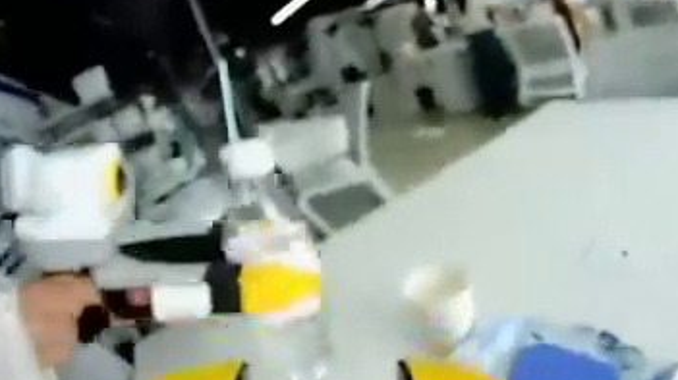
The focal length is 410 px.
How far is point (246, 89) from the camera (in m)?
4.840
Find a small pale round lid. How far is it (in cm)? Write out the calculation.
Position in the image: (248, 159)
Opposite edges: (223, 159), (273, 159)
Size in the image = 273 − 223 = 50 px
Actual size ≈ 3.2 cm
Distance from the camera = focal length × actual size / size in the image = 410 × 3.2 / 50 = 26.2 cm
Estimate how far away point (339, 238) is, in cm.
77.2
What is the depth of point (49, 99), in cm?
418.0
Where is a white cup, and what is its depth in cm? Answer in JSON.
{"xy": [447, 284], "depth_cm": 40.3}
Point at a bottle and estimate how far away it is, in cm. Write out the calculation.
Position in the image: (265, 238)
Opposite edges: (243, 271), (316, 247)
Size in the image = √((316 − 243)² + (271 − 247)²) = 77 px
Actual size ≈ 4.7 cm
Distance from the camera = focal length × actual size / size in the image = 410 × 4.7 / 77 = 25.0 cm
